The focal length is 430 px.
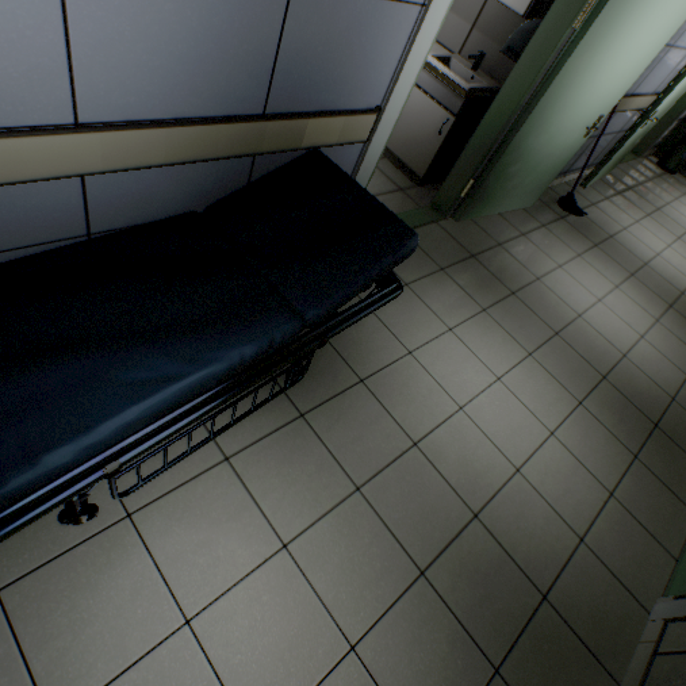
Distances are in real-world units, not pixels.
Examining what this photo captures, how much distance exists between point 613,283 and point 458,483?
3.48 metres

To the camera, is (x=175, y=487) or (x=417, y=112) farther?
(x=417, y=112)

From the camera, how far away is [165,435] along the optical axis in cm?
142

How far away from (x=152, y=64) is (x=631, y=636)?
3450 millimetres

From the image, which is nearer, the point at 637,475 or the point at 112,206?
the point at 112,206

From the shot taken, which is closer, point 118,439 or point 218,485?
point 118,439

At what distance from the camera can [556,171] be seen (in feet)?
16.0

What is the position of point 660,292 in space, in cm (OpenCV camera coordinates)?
(349, -54, 512)

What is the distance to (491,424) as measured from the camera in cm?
293

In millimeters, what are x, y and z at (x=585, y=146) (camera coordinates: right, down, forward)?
(2944, -2394, 5674)

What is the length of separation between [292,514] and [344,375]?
0.94 meters

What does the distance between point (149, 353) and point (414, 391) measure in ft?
6.08

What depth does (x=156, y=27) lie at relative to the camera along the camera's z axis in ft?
4.70

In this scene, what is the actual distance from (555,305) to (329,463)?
9.52 ft

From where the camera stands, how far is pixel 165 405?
1336mm

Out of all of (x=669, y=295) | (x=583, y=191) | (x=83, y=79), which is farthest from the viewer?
(x=583, y=191)

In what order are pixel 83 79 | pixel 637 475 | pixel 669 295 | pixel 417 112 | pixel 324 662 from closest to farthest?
pixel 83 79 → pixel 324 662 → pixel 637 475 → pixel 417 112 → pixel 669 295

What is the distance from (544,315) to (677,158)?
255 inches

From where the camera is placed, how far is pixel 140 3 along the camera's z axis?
1.35m

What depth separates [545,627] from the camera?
2.21 m

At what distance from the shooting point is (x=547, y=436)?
3055 mm

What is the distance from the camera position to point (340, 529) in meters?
2.11

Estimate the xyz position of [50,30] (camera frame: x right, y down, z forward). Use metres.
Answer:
(-0.86, -0.92, 1.24)
